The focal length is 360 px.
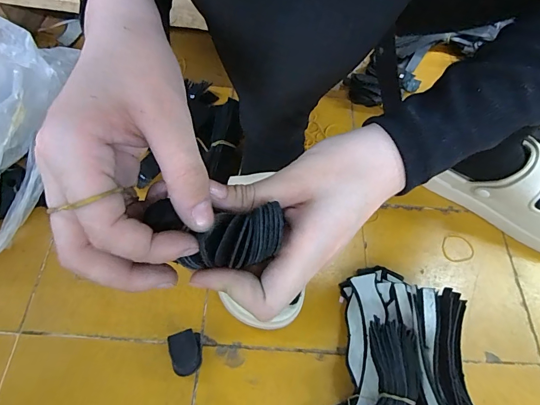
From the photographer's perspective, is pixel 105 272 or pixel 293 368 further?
pixel 293 368

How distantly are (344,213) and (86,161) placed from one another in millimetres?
119

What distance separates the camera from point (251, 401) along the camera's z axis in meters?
0.383

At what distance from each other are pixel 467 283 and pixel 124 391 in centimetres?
42.9

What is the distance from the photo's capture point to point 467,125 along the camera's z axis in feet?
0.663

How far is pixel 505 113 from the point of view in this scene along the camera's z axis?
0.672 ft

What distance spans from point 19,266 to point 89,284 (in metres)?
0.089

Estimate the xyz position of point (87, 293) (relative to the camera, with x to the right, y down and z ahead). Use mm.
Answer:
(-217, 107, 422)

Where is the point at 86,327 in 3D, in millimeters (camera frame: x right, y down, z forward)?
(-208, 142, 403)

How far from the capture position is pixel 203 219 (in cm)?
16.3

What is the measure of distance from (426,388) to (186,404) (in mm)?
240

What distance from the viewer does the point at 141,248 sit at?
5.99 inches

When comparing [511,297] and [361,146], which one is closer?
[361,146]

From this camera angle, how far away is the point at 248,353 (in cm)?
40.7

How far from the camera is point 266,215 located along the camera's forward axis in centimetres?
16.8

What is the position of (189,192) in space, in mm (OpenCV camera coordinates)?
(-35, -4, 156)

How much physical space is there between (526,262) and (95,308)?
1.832ft

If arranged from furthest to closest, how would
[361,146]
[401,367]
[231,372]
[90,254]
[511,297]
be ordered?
[511,297] > [231,372] > [401,367] > [361,146] > [90,254]

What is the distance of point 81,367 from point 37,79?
320mm

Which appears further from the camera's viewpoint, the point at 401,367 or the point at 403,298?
the point at 403,298

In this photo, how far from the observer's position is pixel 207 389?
386 millimetres

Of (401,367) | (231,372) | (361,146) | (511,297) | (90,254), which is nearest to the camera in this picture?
(90,254)

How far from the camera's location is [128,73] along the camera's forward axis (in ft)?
0.514
